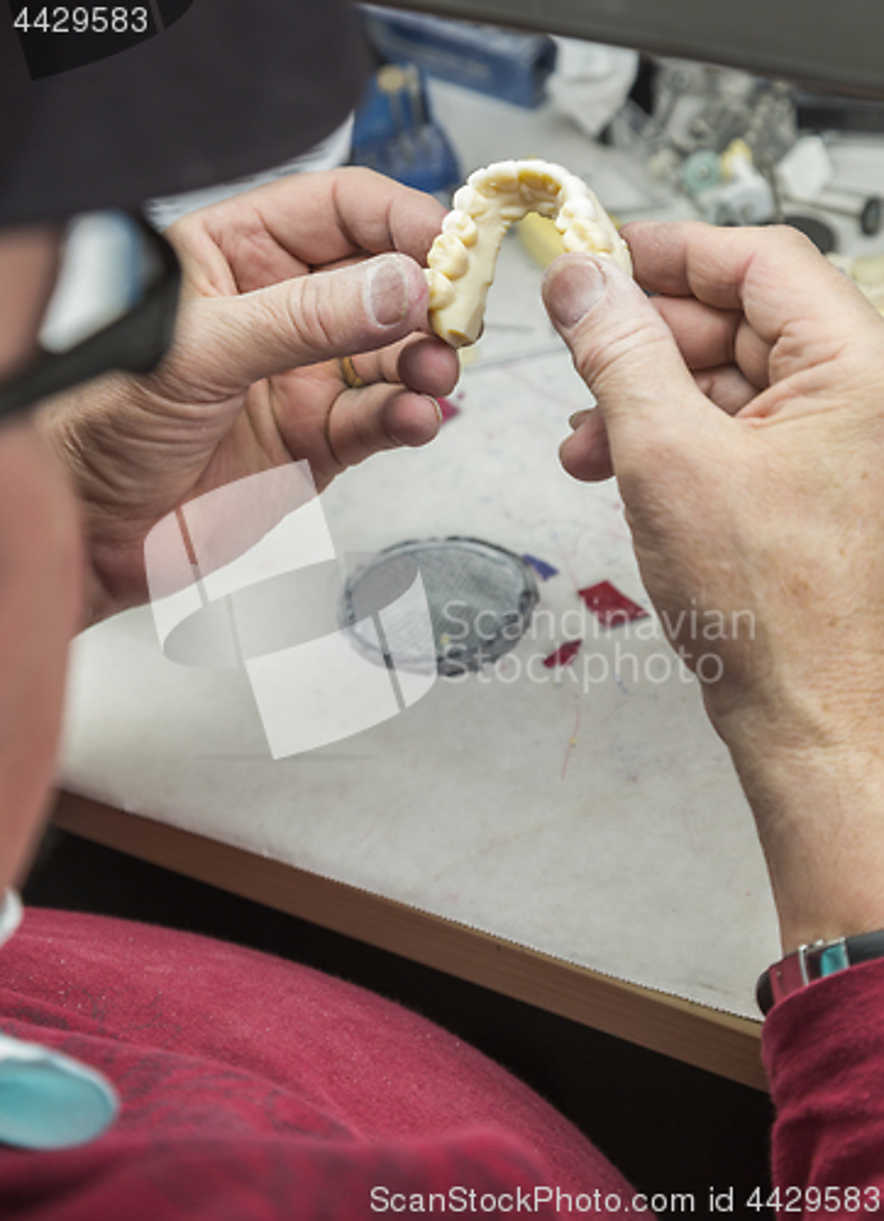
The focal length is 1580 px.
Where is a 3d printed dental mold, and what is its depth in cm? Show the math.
Position in the image: (489, 228)
Edges: (431, 291), (582, 184)
Size in pixels = sqrt((582 - 431)^2 + (291 - 184)^2) = 185 px
Actual size ≈ 4.8 cm
Distance from the camera = focal length * actual size / size in pixels = 1580 * 4.8 / 185 = 41.0 cm
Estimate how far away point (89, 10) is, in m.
0.397
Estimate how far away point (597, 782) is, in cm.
42.3
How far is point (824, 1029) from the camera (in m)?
0.310
